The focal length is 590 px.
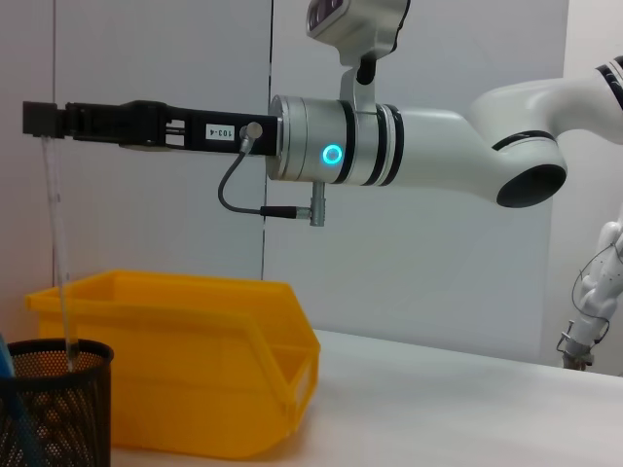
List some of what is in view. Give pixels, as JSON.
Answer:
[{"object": "clear ruler", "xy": [56, 243]}]

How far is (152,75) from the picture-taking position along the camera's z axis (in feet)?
2.104

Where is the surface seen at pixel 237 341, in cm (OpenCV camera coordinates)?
(-5.1, 8.0, 44.6)

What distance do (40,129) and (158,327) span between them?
16.5 cm

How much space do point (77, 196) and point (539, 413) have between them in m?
0.499

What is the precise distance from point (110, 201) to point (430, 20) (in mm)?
483

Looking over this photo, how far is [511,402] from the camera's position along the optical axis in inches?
24.67

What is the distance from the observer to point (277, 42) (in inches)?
34.21

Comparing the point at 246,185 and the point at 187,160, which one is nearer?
the point at 187,160

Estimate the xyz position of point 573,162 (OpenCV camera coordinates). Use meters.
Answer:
(1.052, -0.286, 2.343)

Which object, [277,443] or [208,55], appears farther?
[208,55]

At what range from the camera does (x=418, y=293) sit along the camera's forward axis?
32.78 inches

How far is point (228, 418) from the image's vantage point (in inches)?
18.07

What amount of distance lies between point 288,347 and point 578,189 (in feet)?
6.903

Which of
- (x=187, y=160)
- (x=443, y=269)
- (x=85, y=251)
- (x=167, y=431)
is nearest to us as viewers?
(x=167, y=431)

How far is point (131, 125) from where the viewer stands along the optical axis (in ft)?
1.337

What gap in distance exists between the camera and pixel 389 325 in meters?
0.851

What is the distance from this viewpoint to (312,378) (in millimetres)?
550
